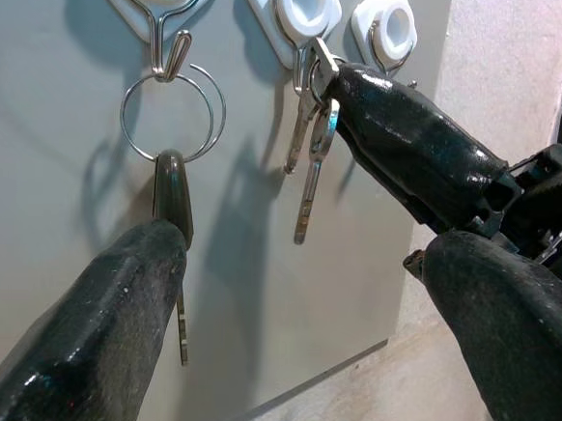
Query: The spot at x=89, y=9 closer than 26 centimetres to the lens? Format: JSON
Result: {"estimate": true}
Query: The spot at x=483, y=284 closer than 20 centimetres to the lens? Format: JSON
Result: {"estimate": true}
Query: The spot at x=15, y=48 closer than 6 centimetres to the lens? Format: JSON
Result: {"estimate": false}
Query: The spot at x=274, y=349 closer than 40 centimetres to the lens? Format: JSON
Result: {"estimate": true}
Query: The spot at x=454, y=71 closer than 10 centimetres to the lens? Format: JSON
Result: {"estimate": false}
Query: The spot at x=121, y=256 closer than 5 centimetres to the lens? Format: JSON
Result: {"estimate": false}
